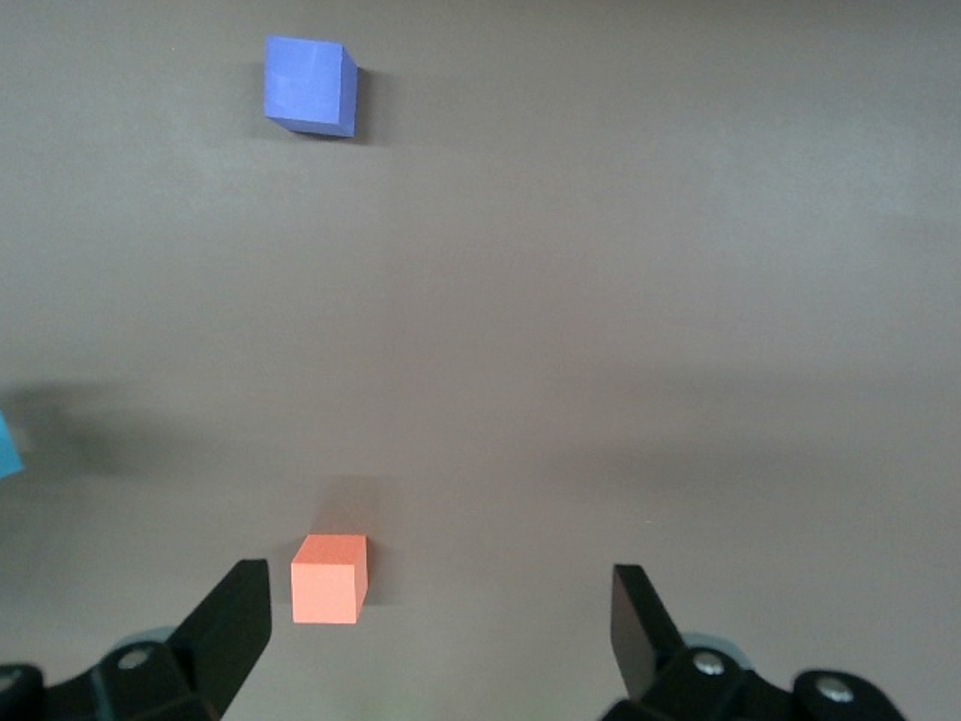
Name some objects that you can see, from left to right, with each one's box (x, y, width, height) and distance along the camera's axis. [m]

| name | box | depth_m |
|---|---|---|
| light blue object | [0, 413, 24, 65] | 0.551 |
| light blue object | [264, 36, 93, 101] | 0.452 |
| orange cube | [291, 535, 77, 88] | 0.544 |

